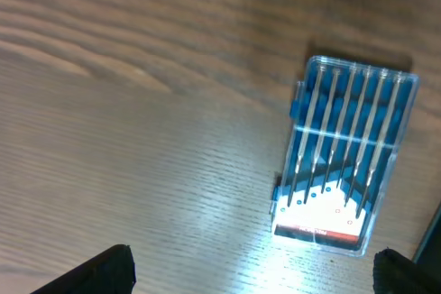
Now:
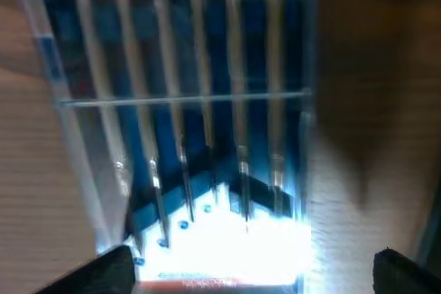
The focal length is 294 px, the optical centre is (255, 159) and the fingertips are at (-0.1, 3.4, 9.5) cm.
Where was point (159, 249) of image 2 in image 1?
[296, 205]
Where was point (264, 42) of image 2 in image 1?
[382, 123]
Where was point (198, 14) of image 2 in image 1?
[359, 107]
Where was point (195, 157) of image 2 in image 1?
[335, 163]
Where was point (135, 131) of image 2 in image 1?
[313, 145]
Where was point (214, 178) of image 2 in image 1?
[340, 174]
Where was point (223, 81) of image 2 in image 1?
[359, 133]
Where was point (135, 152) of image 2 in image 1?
[308, 154]
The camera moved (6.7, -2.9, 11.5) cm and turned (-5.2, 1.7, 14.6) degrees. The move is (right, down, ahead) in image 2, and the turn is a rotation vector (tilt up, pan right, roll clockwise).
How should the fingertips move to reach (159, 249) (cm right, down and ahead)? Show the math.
In image 1: (296, 205)
Lens distortion: small
Without the rotation = (296, 205) rotated by (5.2, -1.7, -14.6) degrees = (294, 168)
Disparity in x = 294 - 159 = 135 px
Pixels from centre = 294 - 255 = 39 px
Depth = (focal length * move right - pixels from centre * move ahead) / disparity = (294 * 6.7 - 39 * 11.5) / 135 = (1969.8 - 448.5) / 135 = 1521.3 / 135 = 11.3 cm
Right of the camera = (x - centre x) * depth / focal length = (159 - 255) * 11.3 / 294 = -3.7 cm
Down from the camera = (y - centre y) * depth / focal length = (249 - 159) * 11.3 / 294 = 3.5 cm
Offset = (right, down, depth) - fingertips = (-3.7, 3.5, 11.3) - (-0.1, 3.4, 9.5) = (-3.6, 0.1, 1.8) cm
Between the fingers? no
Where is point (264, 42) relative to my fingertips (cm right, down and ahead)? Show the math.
In image 1: (382, 123)
Lens distortion: small
Without the rotation = (382, 123) rotated by (5.2, -1.7, -14.6) degrees = (358, 66)
Disparity in x = 358 - 264 = 94 px
Pixels from centre = 358 - 255 = 103 px
Depth = (focal length * move right - pixels from centre * move ahead) / disparity = (294 * 6.7 - 103 * 11.5) / 94 = (1969.8 - 1184.5) / 94 = 785.3 / 94 = 8.4 cm
Right of the camera = (x - centre x) * depth / focal length = (264 - 255) * 8.4 / 294 = 0.3 cm
Down from the camera = (y - centre y) * depth / focal length = (42 - 159) * 8.4 / 294 = -3.3 cm
Offset = (right, down, depth) - fingertips = (0.3, -3.3, 8.4) - (-0.1, 3.4, 9.5) = (0.4, -6.7, -1.1) cm
Between the fingers? no
